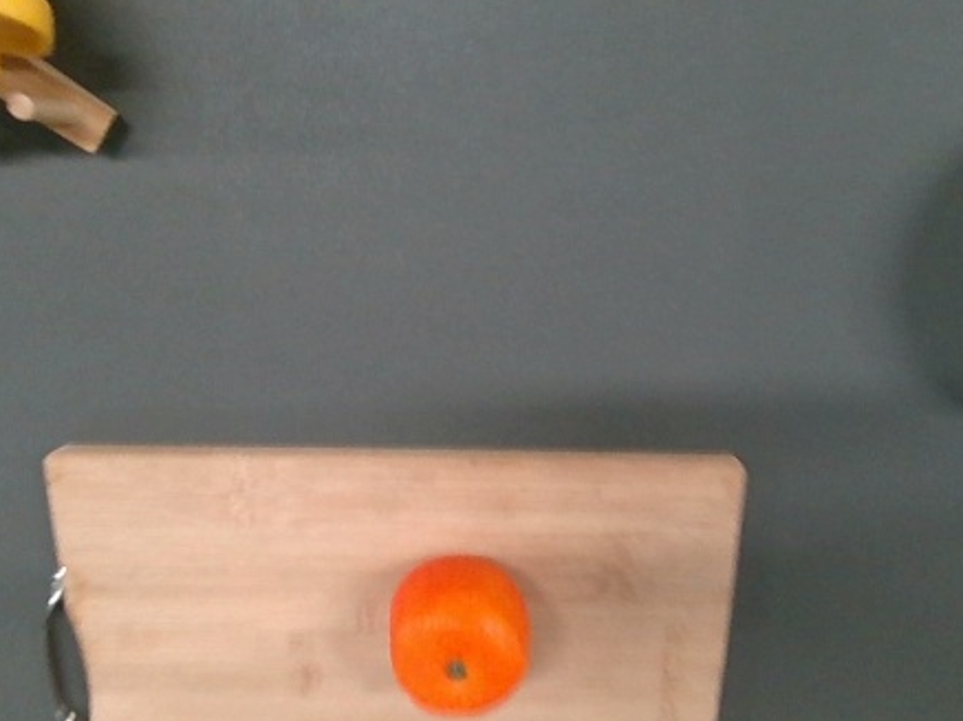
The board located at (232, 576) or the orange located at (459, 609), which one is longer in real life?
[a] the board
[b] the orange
a
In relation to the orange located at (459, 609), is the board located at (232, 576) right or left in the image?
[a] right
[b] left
b
